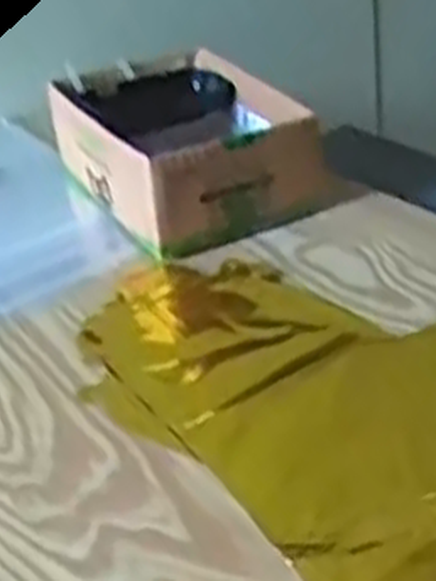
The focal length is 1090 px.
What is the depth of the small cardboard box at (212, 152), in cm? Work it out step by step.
Edges: (76, 182), (311, 109)
Actual span ≈ 17.5 cm
Apparent span = √((311 - 76)² + (182 - 109)²) = 246 px
Depth = focal length · actual span / apparent span = 1090 · 17.5 / 246 = 77.5 cm
